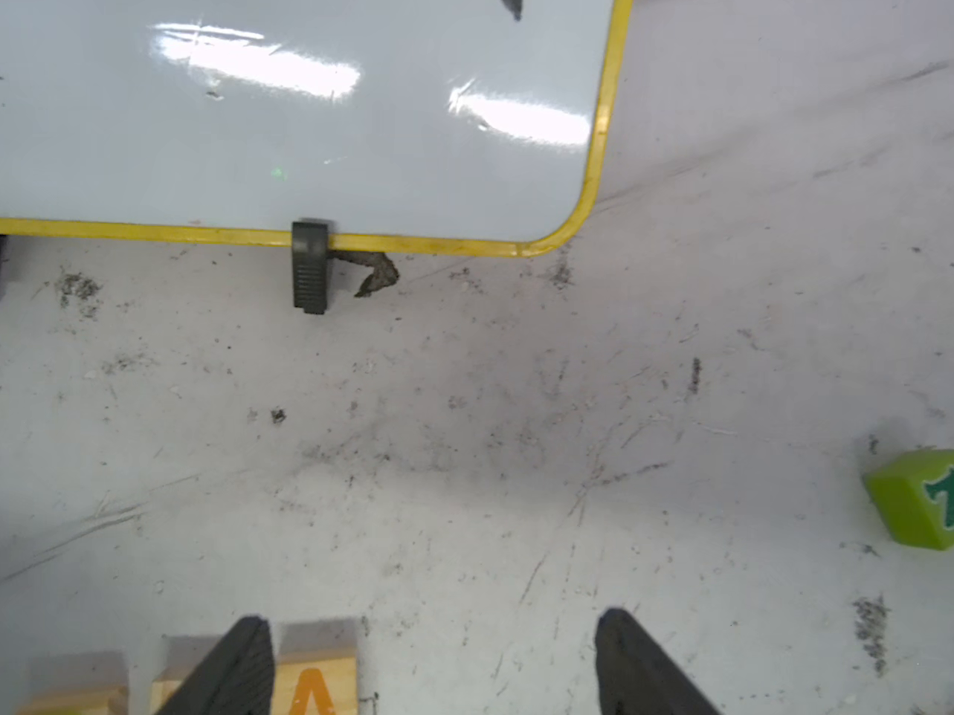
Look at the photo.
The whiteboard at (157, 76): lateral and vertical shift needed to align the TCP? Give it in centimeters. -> 9.4 cm to the left / 9.1 cm up
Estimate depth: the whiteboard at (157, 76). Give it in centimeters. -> About 17.0 cm
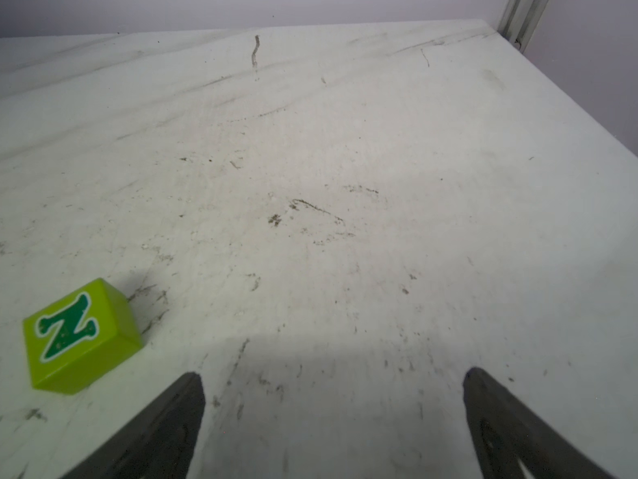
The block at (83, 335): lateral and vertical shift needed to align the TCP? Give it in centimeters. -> 9.3 cm to the left / 0.9 cm up
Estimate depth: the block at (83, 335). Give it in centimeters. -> About 10.3 cm
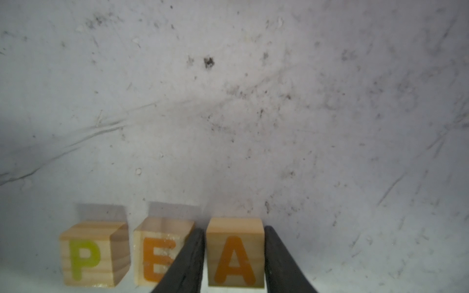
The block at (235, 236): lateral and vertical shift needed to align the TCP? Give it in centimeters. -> 0.1 cm to the right / 0.9 cm up
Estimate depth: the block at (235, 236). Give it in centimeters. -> About 8.6 cm
